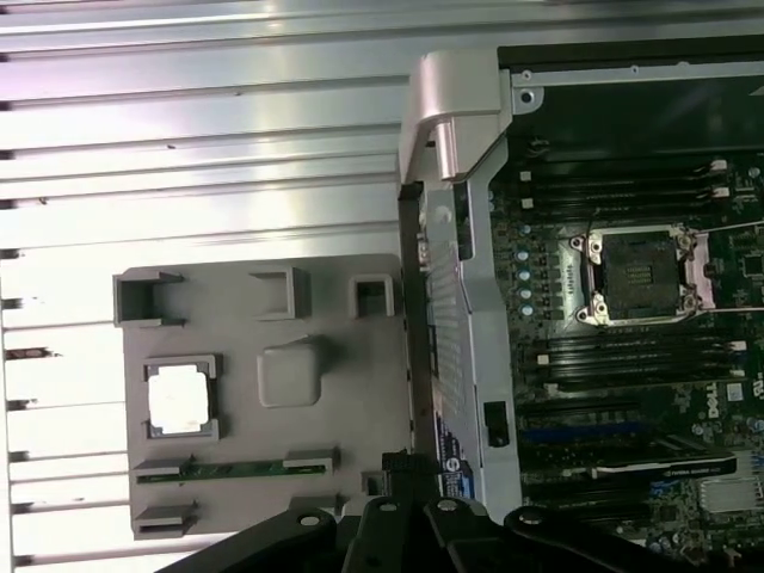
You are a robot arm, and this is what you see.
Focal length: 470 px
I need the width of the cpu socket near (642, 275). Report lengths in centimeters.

9.1 cm.

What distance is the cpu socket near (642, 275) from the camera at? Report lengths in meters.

0.361 m.

